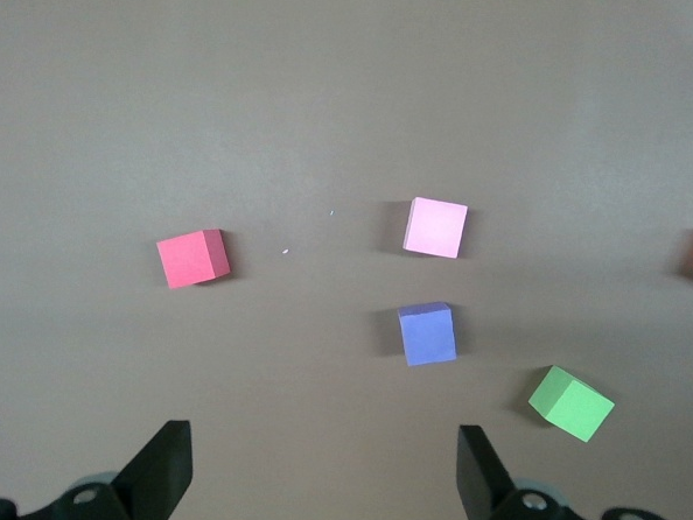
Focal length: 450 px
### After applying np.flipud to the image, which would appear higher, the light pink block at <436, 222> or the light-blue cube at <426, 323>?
the light-blue cube

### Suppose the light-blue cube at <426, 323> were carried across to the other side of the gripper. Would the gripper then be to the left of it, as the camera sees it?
no

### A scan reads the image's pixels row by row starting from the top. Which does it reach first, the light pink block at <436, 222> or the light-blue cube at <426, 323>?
the light pink block

